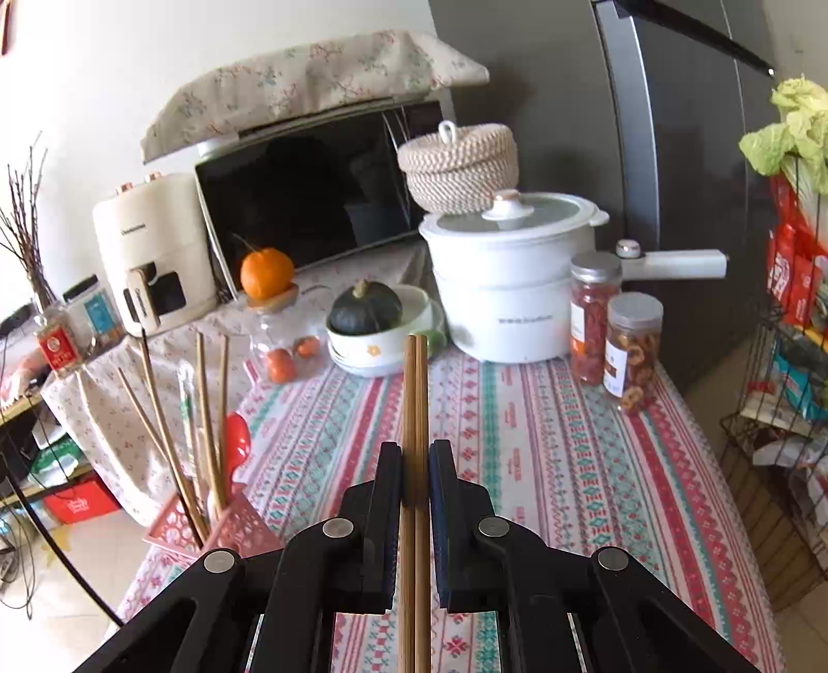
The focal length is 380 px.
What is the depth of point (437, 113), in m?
0.617
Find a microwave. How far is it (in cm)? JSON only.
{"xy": [317, 190], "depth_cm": 61.2}
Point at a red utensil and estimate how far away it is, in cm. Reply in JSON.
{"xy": [237, 433], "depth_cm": 24.6}
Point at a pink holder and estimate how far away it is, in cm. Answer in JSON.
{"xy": [239, 531], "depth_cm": 25.4}
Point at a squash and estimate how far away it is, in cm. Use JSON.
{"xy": [369, 307], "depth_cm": 51.2}
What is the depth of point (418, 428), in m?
0.128
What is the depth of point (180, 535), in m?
0.258
